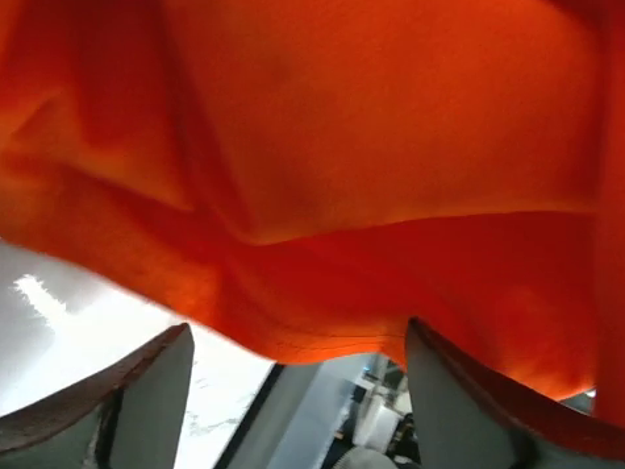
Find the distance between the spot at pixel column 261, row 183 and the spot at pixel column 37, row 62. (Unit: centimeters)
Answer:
Best guess: 4.5 centimeters.
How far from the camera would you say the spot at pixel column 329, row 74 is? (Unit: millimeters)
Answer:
Somewhere near 91 millimeters.
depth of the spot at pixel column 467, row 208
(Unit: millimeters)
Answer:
I'd say 104 millimeters.
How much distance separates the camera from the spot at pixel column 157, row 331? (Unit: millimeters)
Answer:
Close to 197 millimeters.
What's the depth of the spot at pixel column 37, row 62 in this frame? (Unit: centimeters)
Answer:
Its depth is about 8.8 centimeters.
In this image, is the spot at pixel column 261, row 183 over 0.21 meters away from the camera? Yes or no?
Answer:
no
